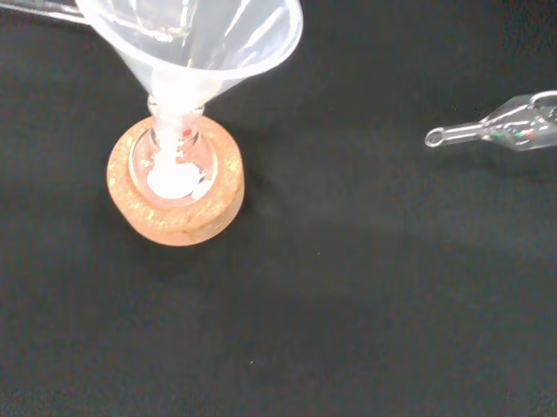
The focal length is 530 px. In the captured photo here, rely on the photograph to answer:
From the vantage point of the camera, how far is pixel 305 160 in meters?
0.349

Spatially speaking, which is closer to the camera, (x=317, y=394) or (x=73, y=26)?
(x=317, y=394)

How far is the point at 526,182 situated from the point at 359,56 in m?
0.143

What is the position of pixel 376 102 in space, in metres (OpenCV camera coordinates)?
(0.066, -0.074, 0.367)

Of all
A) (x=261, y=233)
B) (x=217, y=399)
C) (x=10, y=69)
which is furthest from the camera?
(x=10, y=69)

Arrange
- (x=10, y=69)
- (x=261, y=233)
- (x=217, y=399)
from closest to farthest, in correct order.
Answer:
(x=217, y=399)
(x=261, y=233)
(x=10, y=69)

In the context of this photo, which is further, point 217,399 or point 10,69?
point 10,69

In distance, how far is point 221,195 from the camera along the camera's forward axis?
0.306 m

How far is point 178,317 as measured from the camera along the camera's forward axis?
309mm

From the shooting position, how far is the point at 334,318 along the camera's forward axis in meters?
0.312

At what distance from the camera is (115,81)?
36.6 centimetres

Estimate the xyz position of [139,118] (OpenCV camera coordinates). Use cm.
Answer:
(-9.4, -6.1, 35.6)

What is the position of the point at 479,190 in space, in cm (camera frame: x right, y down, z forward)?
(12.8, -1.2, 34.5)

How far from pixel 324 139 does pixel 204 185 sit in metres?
0.094

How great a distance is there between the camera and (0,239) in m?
0.323

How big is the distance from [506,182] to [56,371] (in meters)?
0.295

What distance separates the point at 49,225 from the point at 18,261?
2.7 cm

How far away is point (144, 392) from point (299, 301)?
0.100m

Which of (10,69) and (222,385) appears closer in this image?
(222,385)

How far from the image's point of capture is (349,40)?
386mm

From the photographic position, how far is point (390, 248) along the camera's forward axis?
0.328 metres

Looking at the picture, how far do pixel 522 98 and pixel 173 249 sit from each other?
0.796 ft

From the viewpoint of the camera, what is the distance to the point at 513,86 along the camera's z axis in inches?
14.77
